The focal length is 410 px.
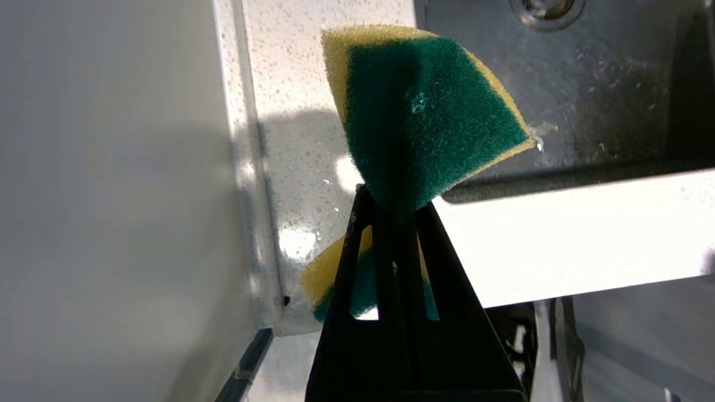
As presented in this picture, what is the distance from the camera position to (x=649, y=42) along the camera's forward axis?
0.630 m

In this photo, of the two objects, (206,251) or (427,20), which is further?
(427,20)

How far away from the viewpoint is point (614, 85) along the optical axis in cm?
62.5

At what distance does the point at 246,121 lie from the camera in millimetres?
341

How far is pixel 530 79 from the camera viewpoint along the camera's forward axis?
0.616m

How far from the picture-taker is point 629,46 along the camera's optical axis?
628 mm

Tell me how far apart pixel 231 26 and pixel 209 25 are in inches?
1.00

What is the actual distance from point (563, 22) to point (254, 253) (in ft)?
1.896

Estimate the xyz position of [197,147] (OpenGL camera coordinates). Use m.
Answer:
(-0.100, 0.034, -0.256)

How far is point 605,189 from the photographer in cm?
39.0

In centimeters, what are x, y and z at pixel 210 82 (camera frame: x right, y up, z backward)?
(-10.7, 8.7, -29.9)

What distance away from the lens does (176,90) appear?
0.764 ft

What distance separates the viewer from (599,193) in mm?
390

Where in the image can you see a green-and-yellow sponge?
(423, 111)

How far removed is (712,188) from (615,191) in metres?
0.098

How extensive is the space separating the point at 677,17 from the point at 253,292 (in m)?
0.739

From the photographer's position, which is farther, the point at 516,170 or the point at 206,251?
the point at 516,170
